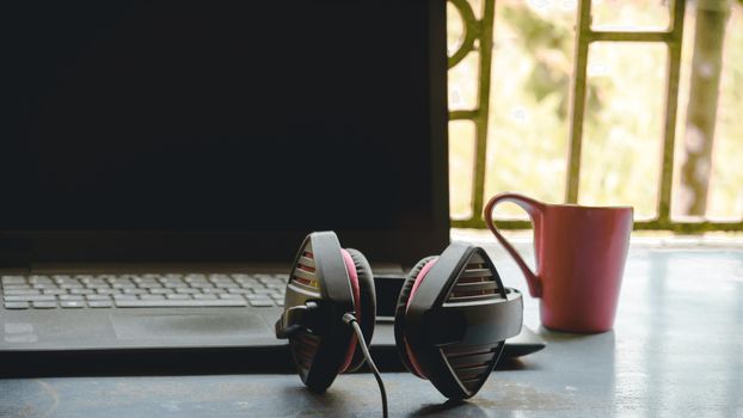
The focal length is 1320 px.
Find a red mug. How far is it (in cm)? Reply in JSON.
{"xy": [572, 260], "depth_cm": 104.4}
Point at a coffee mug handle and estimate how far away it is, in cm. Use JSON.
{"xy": [535, 223], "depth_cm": 107.2}
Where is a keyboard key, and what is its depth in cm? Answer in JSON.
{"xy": [180, 303], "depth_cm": 97.1}
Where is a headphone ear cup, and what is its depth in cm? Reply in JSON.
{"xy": [401, 318], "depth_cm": 80.8}
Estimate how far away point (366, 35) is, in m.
1.221
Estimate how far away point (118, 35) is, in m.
1.171
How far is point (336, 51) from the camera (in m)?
1.216
